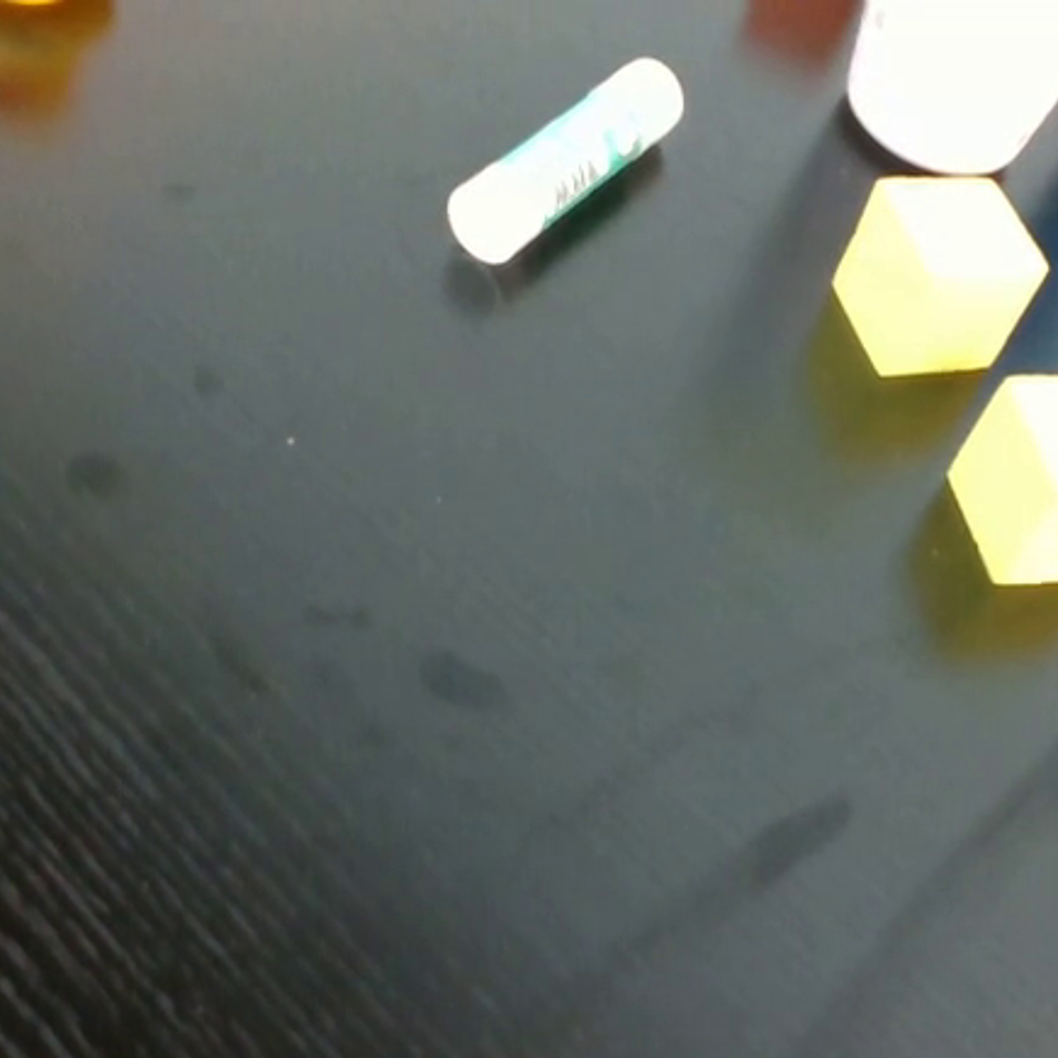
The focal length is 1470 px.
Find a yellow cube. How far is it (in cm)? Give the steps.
Pixel: (942, 268)
Endpoints: (835, 277), (1044, 277)
Apparent size = 1044 − 835 = 209 px
Real size ≈ 5.6 cm
Distance from the camera = focal length × real size / apparent size = 1470 × 5.6 / 209 = 39.4 cm
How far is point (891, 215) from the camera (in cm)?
38.0
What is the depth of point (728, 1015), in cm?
26.6
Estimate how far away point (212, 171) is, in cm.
36.3
